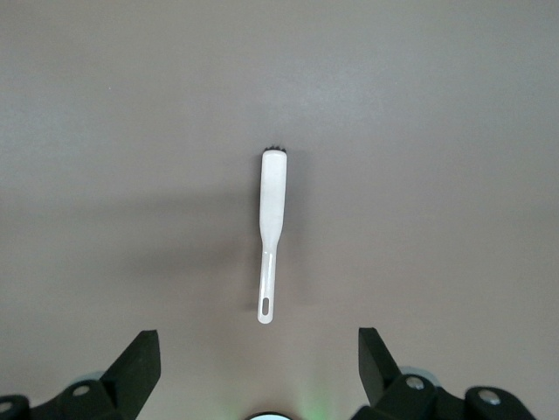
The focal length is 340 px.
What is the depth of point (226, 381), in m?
0.67
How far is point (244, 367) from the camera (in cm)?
65.9
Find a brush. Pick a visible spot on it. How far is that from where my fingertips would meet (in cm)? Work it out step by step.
Where the fingertips would meet: at (259, 334), depth ≈ 16.4 cm
Brush: at (272, 201), depth ≈ 54.3 cm
Forward = object depth - fingertip depth = 54.3 - 16.4 = 37.9 cm
Right of the fingertips ≈ -0.3 cm
Down from the fingertips ≈ -7.5 cm
Total distance = sqrt(forward^2 + right^2 + down^2) = sqrt(37.9^2 + (-0.3)^2 + (-7.5)^2) = 38.6 cm
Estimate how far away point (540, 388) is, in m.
0.68
